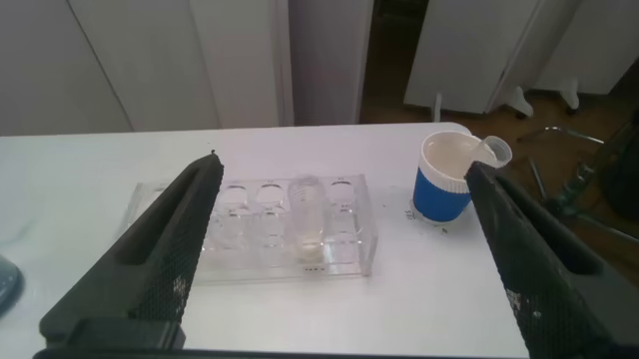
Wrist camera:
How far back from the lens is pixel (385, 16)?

92 inches

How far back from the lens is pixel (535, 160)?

56 inches

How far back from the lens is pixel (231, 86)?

46 inches

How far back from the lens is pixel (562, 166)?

55 inches

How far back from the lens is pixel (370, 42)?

82 inches

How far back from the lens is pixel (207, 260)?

14 inches

